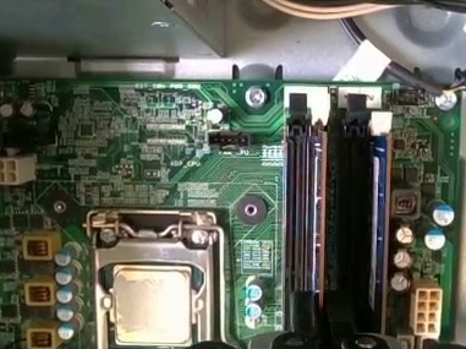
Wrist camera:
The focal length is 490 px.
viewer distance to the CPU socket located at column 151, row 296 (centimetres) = 18.8
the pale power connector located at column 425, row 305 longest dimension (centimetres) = 2.0
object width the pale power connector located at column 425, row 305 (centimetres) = 1.2
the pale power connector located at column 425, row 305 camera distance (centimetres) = 18.2
